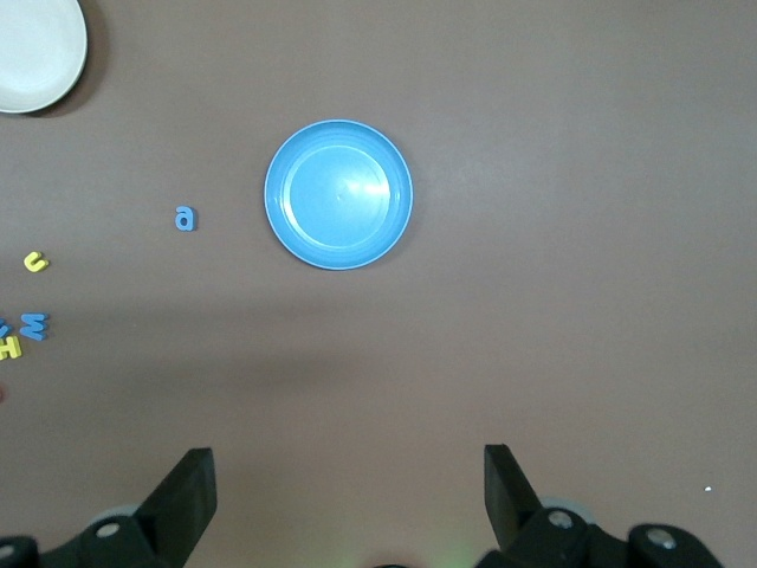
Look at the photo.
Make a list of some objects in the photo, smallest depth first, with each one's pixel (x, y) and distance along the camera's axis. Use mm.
- white plate: [43, 43], 599 mm
- blue plate: [338, 194], 626 mm
- blue letter: [186, 218], 628 mm
- yellow letter: [34, 262], 631 mm
- blue letter: [36, 327], 642 mm

